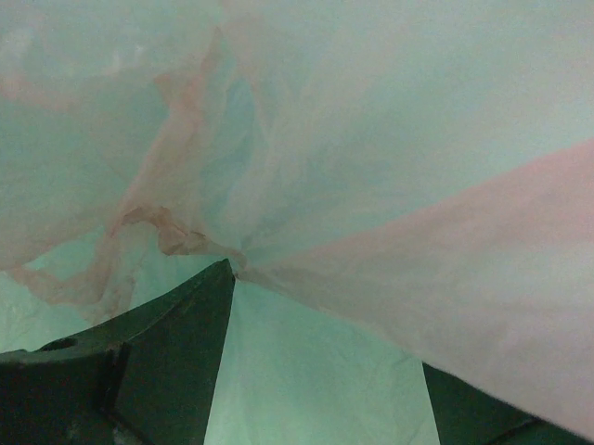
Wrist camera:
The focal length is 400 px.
**Question:** Work out how far the surface at x=48, y=220 is from the camera's viewpoint. Report lengths in centimetres.
**Answer:** around 15.9 centimetres

**Question:** Compute the norm of the vector from the surface at x=103, y=221 to the surface at x=241, y=174. Report lengths in centimetres.
**Answer:** around 5.6 centimetres

**Question:** When you look at this picture and think about how far things are from the camera, which would you say is nearer, the surface at x=241, y=174 or the surface at x=215, y=277?
**Answer:** the surface at x=215, y=277

**Question:** What's the depth to the surface at x=103, y=221 (centimetres)?
**Answer:** around 15.7 centimetres

**Question:** What's the camera's distance to the surface at x=330, y=200 (centimetres)?
**Answer:** around 15.1 centimetres

